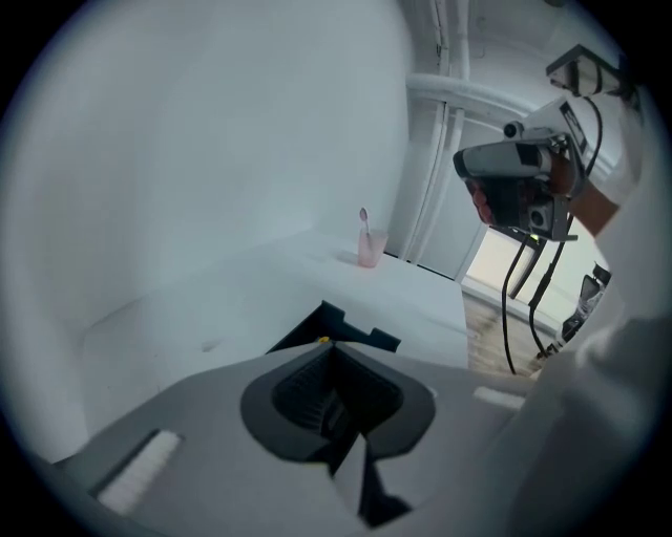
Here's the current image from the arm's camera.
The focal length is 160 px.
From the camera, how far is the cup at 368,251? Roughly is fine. 47 centimeters
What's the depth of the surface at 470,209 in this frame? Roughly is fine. 116 centimeters
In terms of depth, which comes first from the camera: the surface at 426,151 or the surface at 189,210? the surface at 189,210
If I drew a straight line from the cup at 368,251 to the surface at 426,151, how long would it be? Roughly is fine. 137 centimeters
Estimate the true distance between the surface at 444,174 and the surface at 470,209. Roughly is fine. 42 centimeters
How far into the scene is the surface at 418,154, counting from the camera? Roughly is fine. 114 centimeters
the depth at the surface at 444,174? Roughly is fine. 108 centimeters
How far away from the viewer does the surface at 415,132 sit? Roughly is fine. 106 centimeters
